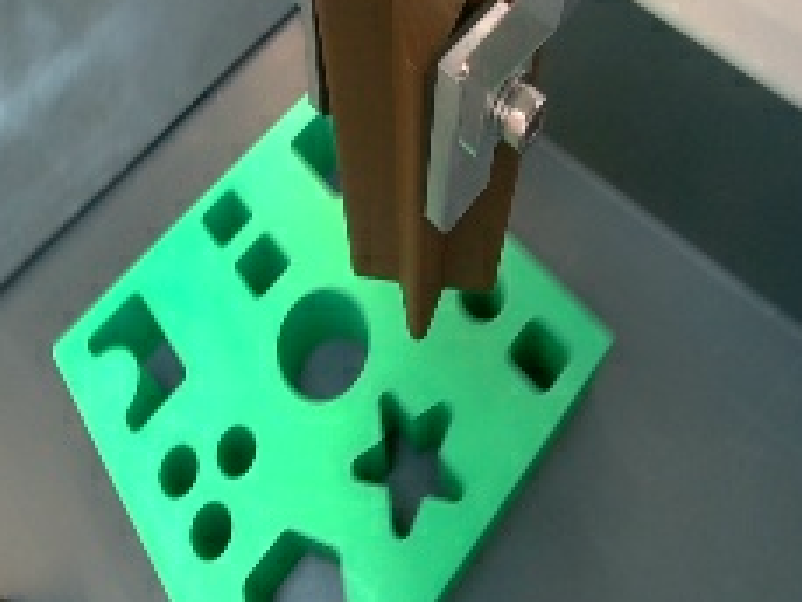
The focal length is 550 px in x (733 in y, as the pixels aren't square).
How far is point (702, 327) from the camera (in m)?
0.335
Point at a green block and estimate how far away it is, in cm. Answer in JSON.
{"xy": [208, 400], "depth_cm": 30.1}
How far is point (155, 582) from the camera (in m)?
0.311
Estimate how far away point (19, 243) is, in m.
0.408
